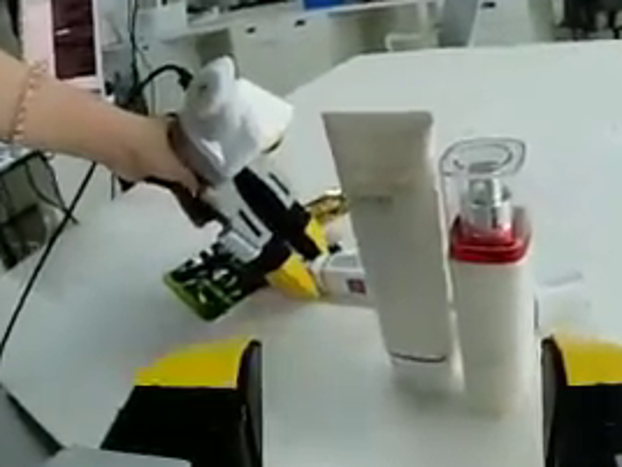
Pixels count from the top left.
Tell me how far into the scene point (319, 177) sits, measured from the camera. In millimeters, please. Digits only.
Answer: 646
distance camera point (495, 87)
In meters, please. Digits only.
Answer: 0.806
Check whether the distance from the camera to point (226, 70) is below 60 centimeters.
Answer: Yes
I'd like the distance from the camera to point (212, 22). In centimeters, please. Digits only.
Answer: 350.5
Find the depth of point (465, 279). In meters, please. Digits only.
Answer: 0.231
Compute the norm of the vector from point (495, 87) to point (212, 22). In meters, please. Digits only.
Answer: 3.216
